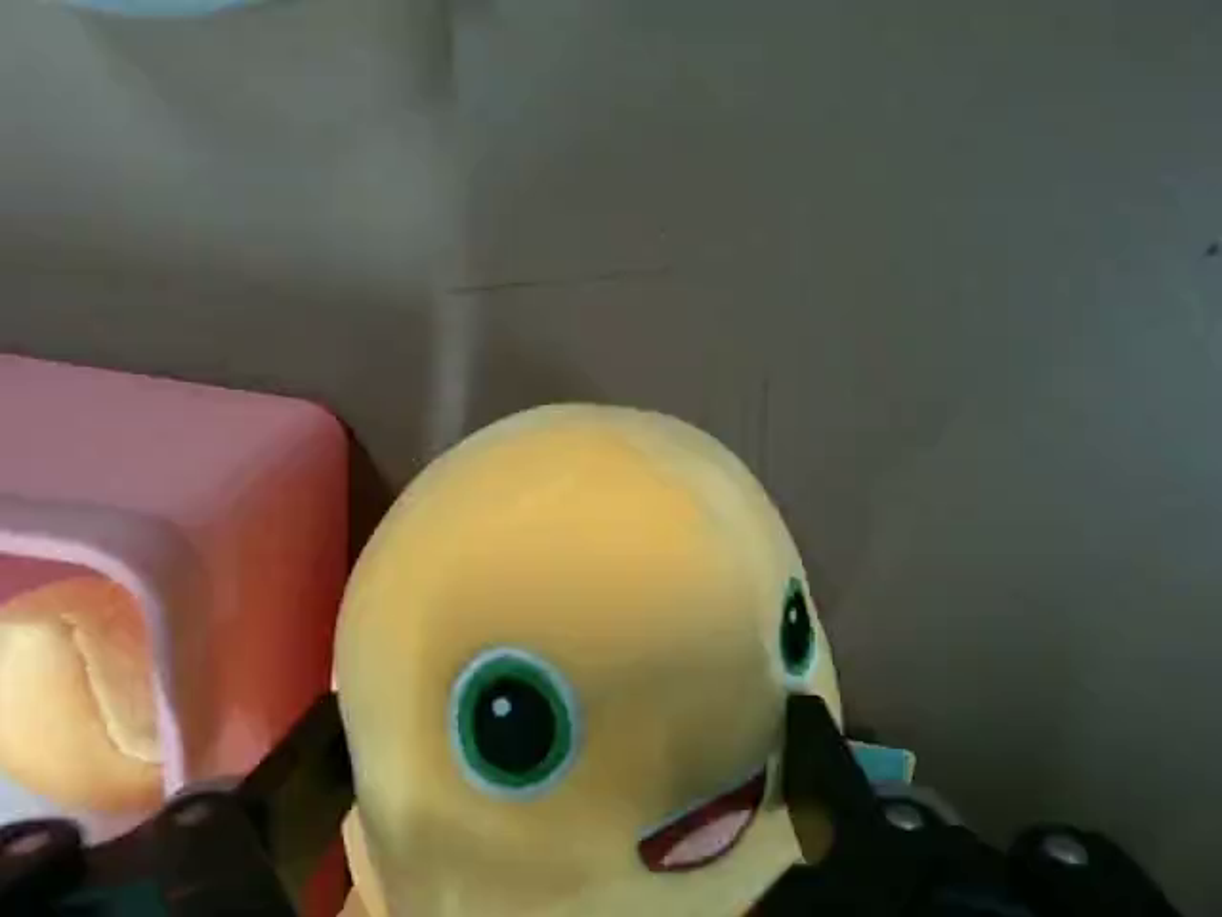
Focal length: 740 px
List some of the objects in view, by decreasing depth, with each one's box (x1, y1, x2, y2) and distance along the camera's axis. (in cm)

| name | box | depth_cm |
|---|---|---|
| bread bun | [0, 575, 162, 814] | 19.9 |
| pink plastic bin | [0, 355, 348, 795] | 14.1 |

